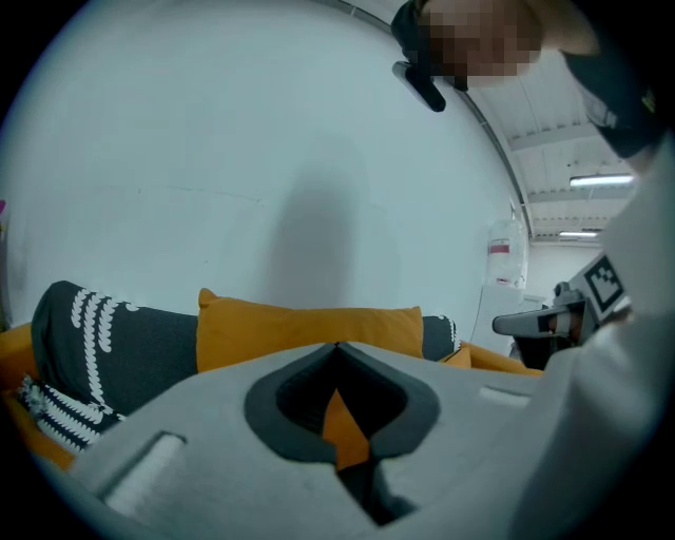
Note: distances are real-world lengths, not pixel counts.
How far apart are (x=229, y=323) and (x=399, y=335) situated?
0.32m

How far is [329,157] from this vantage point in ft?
1.33

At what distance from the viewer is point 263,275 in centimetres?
35.8

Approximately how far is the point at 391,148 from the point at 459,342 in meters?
0.89

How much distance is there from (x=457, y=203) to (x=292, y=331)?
97.9 centimetres

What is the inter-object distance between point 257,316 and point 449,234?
85.0 cm

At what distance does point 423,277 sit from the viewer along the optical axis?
1.975ft

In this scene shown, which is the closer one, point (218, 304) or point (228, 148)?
point (218, 304)

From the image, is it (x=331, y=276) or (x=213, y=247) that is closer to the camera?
(x=213, y=247)

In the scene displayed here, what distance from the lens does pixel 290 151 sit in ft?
1.18

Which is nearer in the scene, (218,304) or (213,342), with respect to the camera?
(213,342)

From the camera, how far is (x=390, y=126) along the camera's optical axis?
0.50 meters

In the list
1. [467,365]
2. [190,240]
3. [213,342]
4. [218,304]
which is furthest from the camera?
[467,365]

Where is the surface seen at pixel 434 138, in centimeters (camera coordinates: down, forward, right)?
(-68.6, 62.6, 50.8)

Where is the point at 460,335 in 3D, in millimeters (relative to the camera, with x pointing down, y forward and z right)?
(438, 831, 789)

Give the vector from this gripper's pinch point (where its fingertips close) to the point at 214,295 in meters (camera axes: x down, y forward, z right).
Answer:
(-0.005, 0.124, -0.222)

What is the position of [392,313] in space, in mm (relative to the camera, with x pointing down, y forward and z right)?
(110, 363, 132)

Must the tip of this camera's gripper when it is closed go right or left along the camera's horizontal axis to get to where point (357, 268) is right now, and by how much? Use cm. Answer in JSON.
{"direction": "right", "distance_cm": 4.8}

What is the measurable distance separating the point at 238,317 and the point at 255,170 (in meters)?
0.34

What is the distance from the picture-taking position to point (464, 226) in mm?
756

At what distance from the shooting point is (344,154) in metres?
0.42

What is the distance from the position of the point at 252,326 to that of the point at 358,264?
1.073 ft

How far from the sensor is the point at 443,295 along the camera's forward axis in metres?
0.68

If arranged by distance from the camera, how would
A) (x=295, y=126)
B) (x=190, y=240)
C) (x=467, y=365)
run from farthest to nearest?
(x=467, y=365) → (x=295, y=126) → (x=190, y=240)

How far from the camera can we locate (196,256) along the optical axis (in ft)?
0.95

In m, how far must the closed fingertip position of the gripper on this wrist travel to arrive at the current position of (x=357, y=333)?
0.18

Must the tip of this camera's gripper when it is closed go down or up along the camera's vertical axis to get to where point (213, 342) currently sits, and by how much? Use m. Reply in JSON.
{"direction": "down", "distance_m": 0.057}
